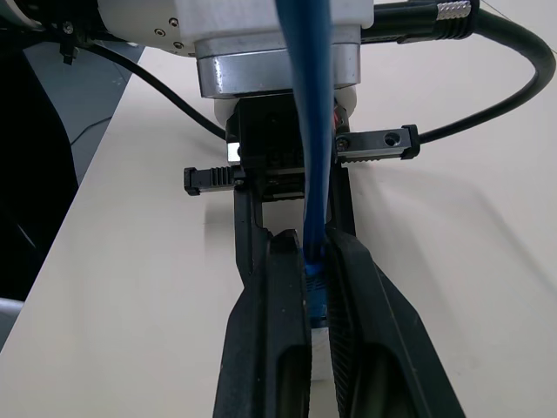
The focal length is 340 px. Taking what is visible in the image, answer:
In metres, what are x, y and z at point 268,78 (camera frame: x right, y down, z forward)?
(-0.002, -0.037, 0.098)

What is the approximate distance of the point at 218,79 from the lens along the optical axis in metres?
0.098

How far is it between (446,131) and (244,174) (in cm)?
10.6

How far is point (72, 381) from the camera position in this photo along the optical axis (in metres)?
0.157

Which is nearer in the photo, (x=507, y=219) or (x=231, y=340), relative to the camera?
(x=231, y=340)

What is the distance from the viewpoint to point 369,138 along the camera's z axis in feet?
0.456

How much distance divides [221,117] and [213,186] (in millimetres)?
32

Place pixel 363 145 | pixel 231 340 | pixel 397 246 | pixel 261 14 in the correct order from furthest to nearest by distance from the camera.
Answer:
pixel 397 246
pixel 363 145
pixel 261 14
pixel 231 340

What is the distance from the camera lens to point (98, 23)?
173mm

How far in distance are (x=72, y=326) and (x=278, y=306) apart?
0.508ft

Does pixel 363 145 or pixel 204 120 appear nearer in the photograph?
pixel 363 145

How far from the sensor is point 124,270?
18.9 cm

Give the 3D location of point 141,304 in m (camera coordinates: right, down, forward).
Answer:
(-0.069, 0.049, 0.177)

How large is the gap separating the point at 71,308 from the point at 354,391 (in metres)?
0.169

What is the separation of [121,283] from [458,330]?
0.567ft

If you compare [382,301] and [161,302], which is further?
[161,302]

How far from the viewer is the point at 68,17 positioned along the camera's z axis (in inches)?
6.70

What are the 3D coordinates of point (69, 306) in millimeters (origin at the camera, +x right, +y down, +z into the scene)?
(-108, 52, 180)

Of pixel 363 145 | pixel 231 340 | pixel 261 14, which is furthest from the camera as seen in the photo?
pixel 363 145

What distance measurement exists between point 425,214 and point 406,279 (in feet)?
0.157

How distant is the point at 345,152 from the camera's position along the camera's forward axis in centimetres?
14.0

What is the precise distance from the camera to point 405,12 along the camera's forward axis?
0.098 meters

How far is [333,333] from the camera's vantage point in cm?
7.2
